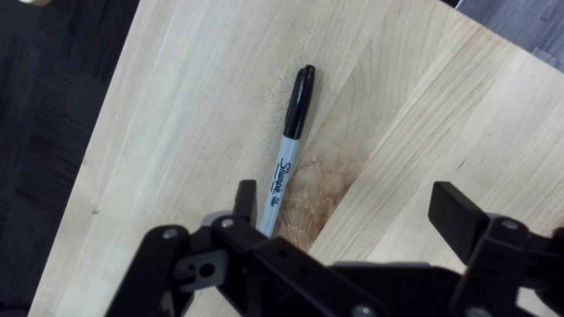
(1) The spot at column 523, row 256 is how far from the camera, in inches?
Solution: 3.6 in
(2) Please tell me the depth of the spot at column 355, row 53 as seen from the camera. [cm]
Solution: 21.9 cm
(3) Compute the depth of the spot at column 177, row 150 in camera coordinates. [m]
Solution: 0.252 m
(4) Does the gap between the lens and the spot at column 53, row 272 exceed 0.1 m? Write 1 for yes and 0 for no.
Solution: 1
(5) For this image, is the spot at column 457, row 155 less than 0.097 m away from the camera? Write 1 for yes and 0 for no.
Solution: 0
